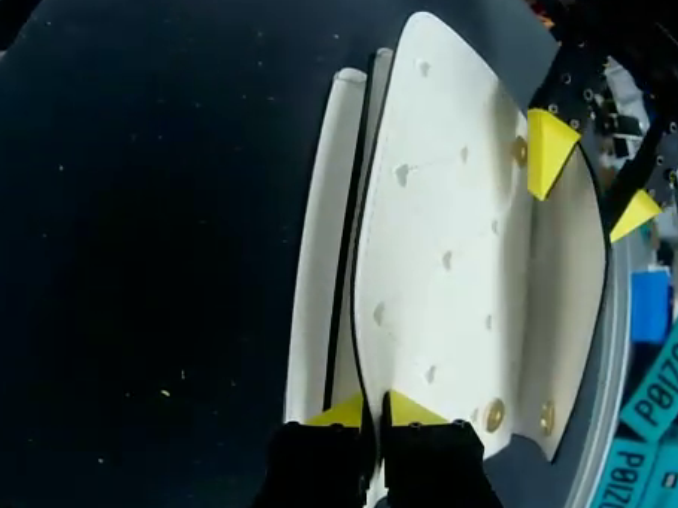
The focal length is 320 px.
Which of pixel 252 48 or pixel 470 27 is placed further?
pixel 470 27

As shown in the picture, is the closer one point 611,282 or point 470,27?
point 470,27

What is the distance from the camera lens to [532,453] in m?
0.220

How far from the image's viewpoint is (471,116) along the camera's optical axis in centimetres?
13.7

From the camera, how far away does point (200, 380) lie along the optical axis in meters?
0.104

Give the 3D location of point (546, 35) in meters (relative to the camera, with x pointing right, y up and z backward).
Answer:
(0.365, 0.423, -0.387)

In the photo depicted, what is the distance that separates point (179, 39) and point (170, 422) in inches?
6.36

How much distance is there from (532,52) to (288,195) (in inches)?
16.57

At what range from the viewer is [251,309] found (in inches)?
4.66

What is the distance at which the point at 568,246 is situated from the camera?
0.137 m

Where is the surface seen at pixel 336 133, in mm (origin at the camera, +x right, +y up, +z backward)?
(-2, 58, -145)

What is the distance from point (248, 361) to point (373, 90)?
0.147m

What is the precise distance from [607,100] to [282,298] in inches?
145.61

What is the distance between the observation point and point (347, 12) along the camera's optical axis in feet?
0.511

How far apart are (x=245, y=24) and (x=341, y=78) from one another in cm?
6.0

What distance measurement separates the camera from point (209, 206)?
0.114 metres

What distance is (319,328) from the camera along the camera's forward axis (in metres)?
0.132

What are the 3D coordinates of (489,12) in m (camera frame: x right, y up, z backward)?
(0.165, 0.293, -0.261)

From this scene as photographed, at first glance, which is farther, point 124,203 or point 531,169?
point 531,169

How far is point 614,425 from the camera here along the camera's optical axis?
1.606 feet

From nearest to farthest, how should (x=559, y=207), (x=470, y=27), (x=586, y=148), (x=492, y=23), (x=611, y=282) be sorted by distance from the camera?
1. (x=559, y=207)
2. (x=470, y=27)
3. (x=492, y=23)
4. (x=586, y=148)
5. (x=611, y=282)

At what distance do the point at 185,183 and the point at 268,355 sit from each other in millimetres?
74

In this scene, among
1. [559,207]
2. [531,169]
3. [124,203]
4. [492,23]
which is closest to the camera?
[124,203]
